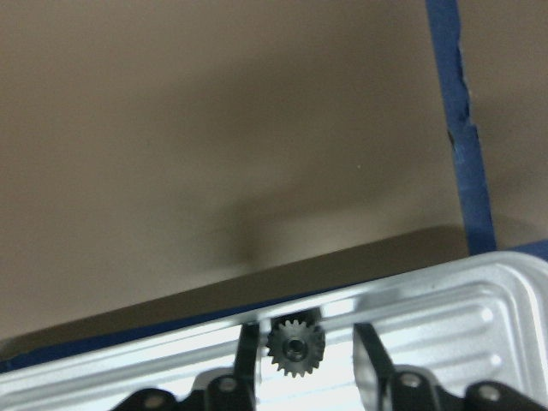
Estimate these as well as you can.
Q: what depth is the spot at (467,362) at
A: Around 15.8 centimeters
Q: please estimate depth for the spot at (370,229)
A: Around 15.2 centimeters
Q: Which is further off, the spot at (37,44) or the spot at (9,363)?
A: The spot at (9,363)
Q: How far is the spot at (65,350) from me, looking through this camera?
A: Around 17.3 centimeters
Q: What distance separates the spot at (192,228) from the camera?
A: Around 15.8 centimeters
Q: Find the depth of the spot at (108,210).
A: Around 15.9 centimeters
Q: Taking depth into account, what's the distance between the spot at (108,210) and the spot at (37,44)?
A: Around 6.7 centimeters
